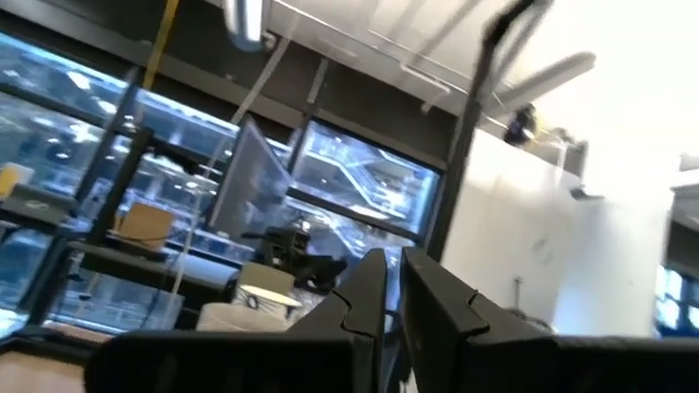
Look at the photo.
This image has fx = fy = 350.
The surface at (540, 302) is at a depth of 3.16 m.
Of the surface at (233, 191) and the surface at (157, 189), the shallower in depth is the surface at (233, 191).
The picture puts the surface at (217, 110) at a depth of 3.38 m.
